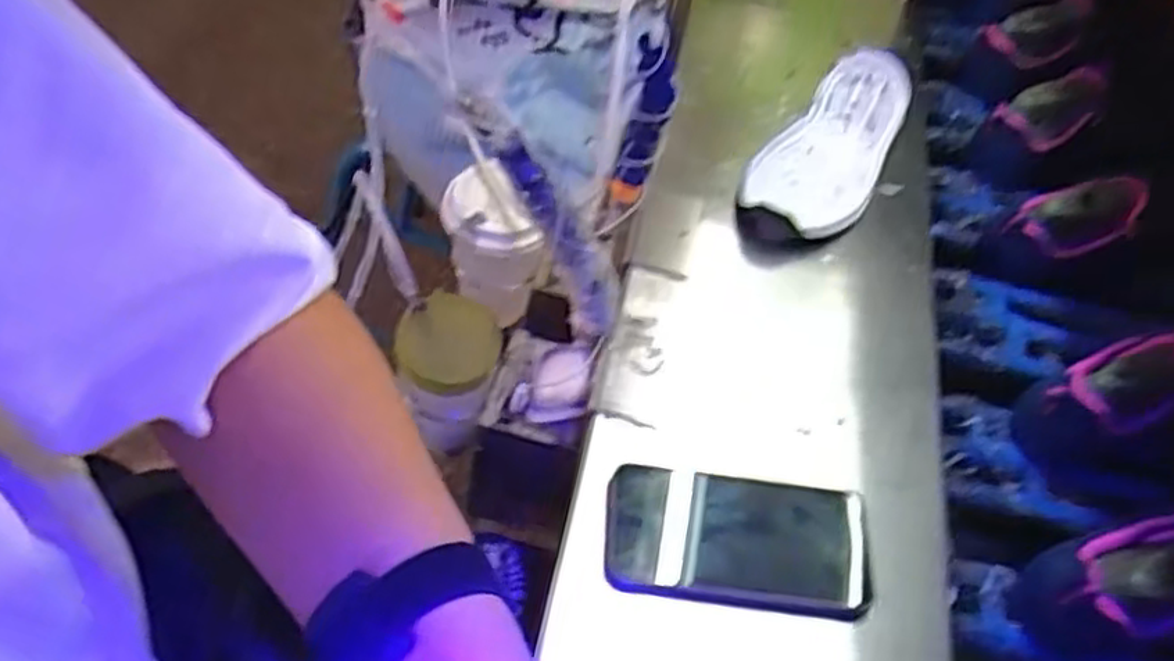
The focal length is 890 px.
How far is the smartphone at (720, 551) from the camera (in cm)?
54.0
